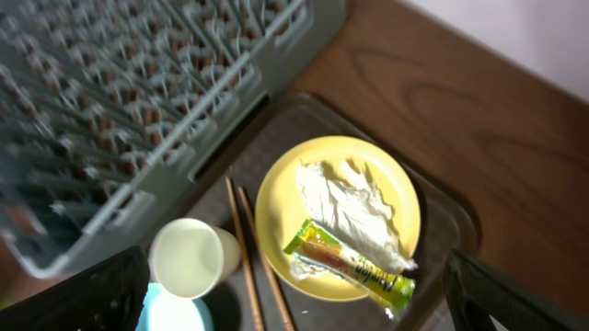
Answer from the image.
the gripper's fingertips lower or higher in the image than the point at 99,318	higher
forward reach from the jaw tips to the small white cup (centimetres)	20.5
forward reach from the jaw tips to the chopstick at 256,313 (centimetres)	16.9
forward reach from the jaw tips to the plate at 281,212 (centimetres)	23.7
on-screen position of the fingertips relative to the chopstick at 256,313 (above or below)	above
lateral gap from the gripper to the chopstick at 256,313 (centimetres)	left by 4.2
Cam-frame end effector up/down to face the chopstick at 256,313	down
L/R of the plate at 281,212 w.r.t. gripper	left
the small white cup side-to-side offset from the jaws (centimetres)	left by 11.5
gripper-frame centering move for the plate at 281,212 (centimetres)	left by 1.5 / down by 13.5
